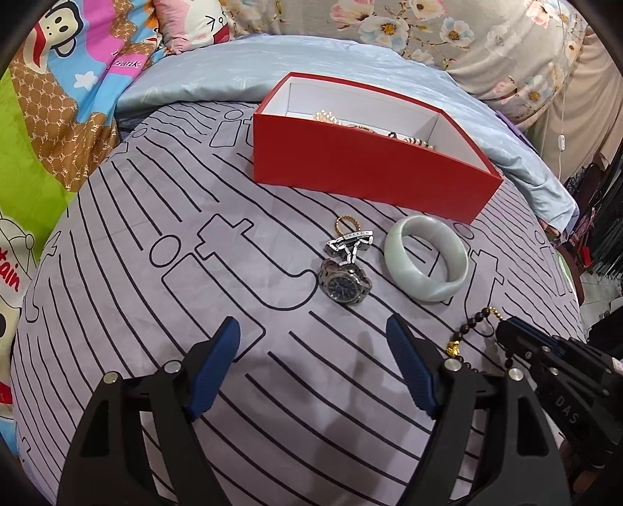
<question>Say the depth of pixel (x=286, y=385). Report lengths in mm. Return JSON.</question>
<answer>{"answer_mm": 116}</answer>
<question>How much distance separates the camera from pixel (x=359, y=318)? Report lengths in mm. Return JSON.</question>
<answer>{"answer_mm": 147}</answer>
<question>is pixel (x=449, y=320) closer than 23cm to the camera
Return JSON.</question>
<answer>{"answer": true}</answer>
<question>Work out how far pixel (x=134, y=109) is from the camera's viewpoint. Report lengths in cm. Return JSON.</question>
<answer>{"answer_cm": 28.3}</answer>
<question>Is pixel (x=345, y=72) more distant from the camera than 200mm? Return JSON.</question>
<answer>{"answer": true}</answer>
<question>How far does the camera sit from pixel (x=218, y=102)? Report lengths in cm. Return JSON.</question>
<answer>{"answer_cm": 30.4}</answer>
